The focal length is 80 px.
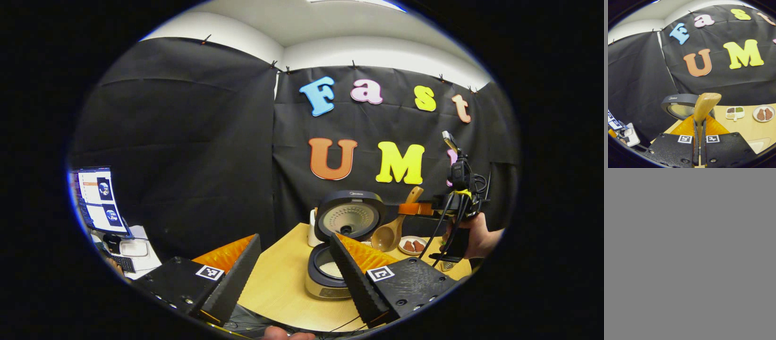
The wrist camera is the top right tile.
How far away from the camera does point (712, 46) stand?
2.113 ft

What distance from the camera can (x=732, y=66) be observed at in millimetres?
621

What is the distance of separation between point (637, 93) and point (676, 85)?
0.646 meters

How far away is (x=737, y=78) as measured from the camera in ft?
2.047

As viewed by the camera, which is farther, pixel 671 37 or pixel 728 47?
pixel 671 37

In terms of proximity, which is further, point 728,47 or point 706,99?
point 728,47

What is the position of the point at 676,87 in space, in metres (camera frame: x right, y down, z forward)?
(-0.197, 0.049, 0.949)

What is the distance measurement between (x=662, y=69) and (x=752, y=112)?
3.619 ft

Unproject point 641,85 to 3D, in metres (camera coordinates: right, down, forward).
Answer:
(-0.780, 0.021, 0.960)

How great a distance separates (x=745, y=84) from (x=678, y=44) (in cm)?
86.3

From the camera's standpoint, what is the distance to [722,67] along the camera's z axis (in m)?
0.673

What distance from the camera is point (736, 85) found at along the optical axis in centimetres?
64.5

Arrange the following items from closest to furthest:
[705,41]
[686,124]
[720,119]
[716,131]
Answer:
[716,131] → [686,124] → [720,119] → [705,41]

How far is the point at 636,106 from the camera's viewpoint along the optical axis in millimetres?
844

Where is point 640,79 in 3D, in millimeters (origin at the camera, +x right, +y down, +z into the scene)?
(-787, -86, 942)

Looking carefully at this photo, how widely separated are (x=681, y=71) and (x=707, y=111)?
793mm

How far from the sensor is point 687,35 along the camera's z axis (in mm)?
665

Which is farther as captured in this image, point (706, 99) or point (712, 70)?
point (712, 70)

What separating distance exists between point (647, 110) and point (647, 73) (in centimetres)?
62.8

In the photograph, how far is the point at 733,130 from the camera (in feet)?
1.176

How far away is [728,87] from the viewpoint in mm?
698

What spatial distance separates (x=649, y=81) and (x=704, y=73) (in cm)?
81.4

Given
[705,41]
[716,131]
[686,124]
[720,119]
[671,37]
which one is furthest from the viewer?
[671,37]
